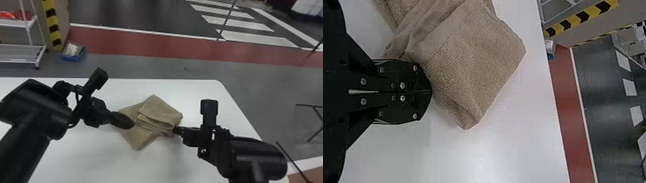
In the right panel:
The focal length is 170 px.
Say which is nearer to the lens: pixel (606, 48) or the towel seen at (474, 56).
the towel seen at (474, 56)

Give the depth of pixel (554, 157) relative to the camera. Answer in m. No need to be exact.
approximately 0.37 m

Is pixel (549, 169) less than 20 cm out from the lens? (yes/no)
no

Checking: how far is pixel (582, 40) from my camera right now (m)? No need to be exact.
approximately 2.42 m

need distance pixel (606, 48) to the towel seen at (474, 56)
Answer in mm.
approximately 5701 mm

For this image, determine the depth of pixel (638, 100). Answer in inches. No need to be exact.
approximately 247 in

